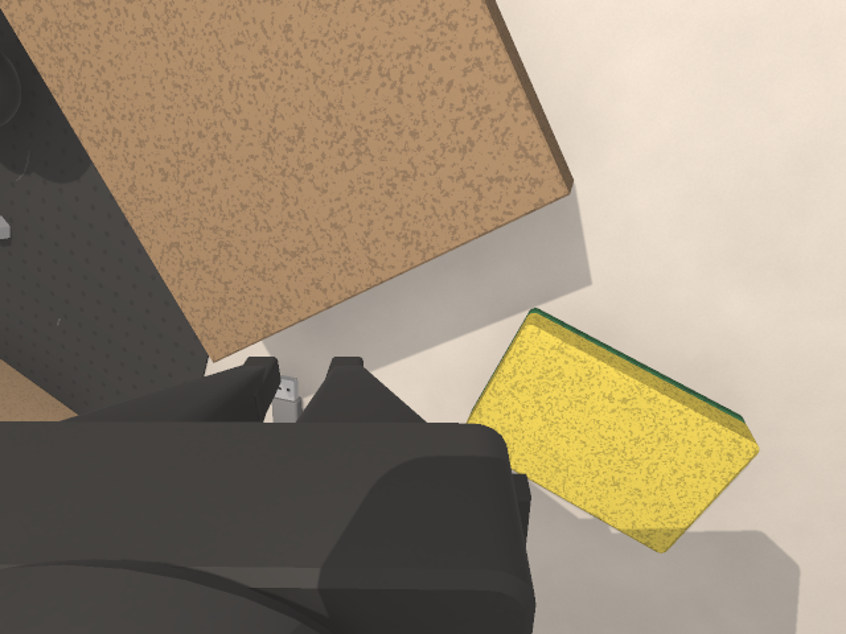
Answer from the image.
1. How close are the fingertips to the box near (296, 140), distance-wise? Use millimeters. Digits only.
85
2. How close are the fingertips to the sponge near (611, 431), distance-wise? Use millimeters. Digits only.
136
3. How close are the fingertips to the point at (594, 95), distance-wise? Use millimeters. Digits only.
150
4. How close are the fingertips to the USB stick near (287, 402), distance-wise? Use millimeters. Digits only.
155
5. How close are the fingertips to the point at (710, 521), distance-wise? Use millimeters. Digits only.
209
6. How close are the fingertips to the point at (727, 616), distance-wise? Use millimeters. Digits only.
250
